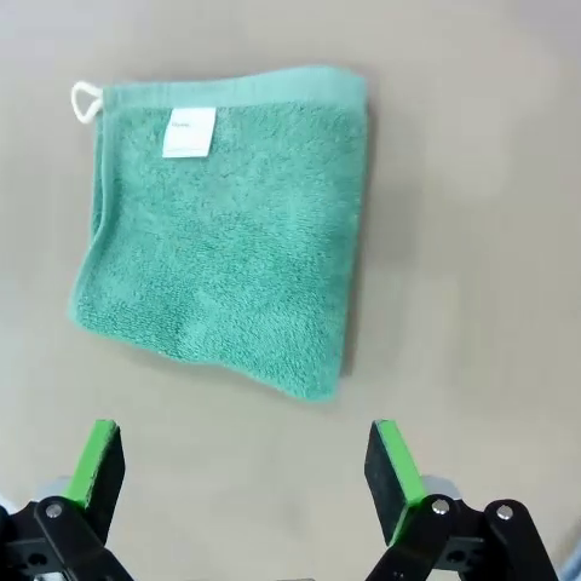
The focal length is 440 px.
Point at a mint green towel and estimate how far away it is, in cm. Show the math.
Location: (223, 230)
Opposite edges: (202, 364), (241, 78)
Size in the image = √((241 - 202)² + (364 - 78)²) = 289 px
True size ≈ 16.7 cm
Distance = focal length · true size / size in the image = 440 · 16.7 / 289 = 25.4 cm
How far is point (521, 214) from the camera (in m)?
0.19
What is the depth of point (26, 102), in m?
0.33
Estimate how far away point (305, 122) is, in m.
0.21
